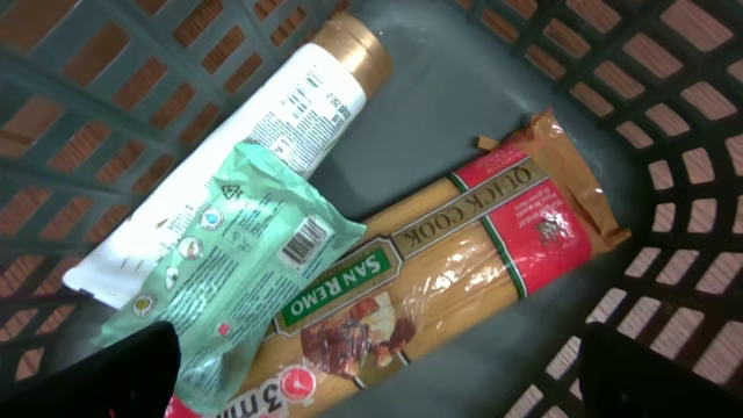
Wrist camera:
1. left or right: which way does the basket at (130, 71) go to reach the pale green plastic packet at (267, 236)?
right
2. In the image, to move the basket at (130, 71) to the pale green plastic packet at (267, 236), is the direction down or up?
down
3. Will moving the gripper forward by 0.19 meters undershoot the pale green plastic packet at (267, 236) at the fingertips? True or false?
false
